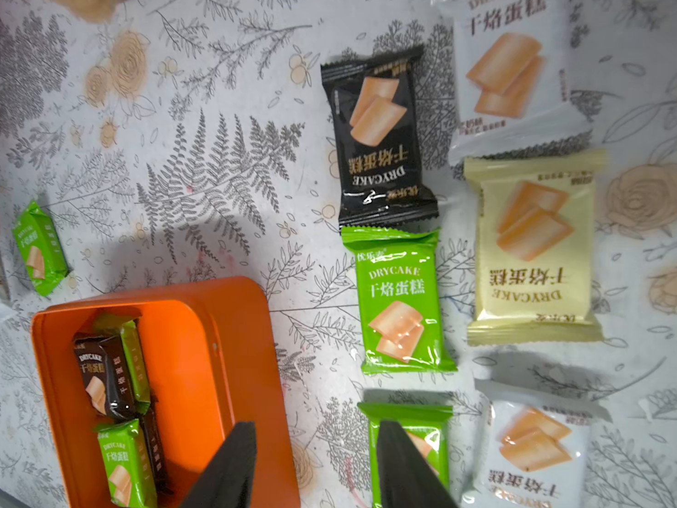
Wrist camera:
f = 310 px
camera-to-black packet near x=385, y=195 distance: 6.3 inches
the black packet near x=385, y=195 left or right of hand: right
